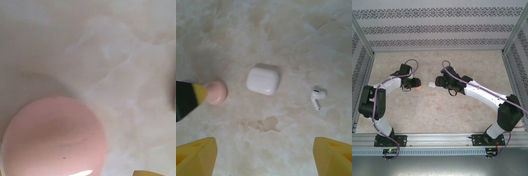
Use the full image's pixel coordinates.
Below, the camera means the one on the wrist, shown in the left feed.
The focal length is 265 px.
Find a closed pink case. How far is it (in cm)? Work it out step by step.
Location: (53, 148)
Opposite edges: (1, 150), (106, 150)
Size in the image = 106 - 1 = 105 px
Physical size ≈ 4.9 cm
Distance from the camera = focal length × physical size / size in the image = 265 × 4.9 / 105 = 12.4 cm
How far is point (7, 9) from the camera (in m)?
0.121
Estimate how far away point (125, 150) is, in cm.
15.1
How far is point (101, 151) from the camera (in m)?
0.124
